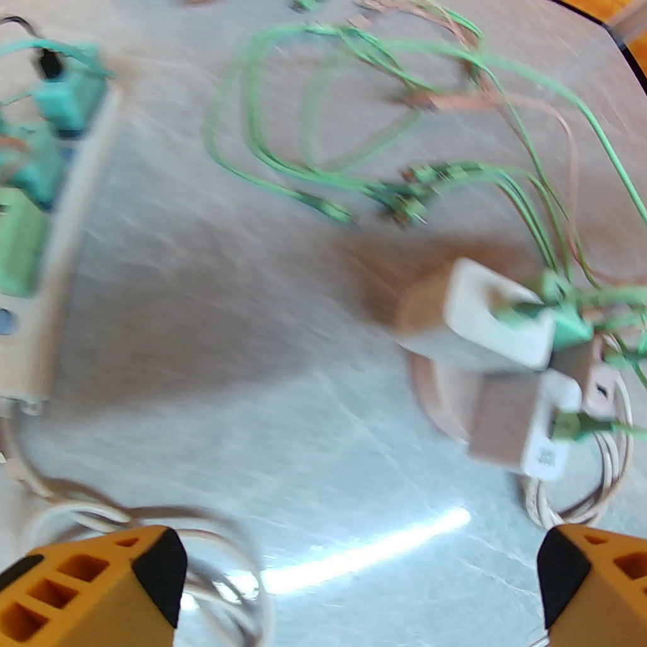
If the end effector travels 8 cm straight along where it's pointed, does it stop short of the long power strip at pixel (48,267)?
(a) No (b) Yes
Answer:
(b)
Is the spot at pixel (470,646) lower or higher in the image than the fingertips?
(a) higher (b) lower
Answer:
(b)
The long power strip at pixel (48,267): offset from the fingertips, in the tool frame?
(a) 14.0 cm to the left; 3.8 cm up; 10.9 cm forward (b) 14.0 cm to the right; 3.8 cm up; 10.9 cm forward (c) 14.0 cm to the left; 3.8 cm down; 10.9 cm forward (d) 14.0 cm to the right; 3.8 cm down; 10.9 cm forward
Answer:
(a)
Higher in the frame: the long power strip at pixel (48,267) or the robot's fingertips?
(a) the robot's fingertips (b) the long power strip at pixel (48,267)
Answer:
(b)
